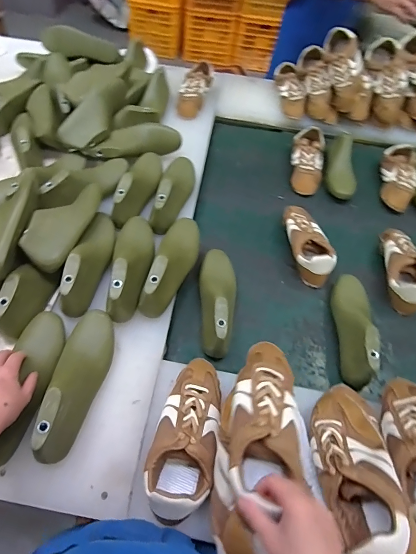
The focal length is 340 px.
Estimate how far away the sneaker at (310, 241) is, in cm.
80.5
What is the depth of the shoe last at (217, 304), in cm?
68.3
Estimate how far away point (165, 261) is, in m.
0.643
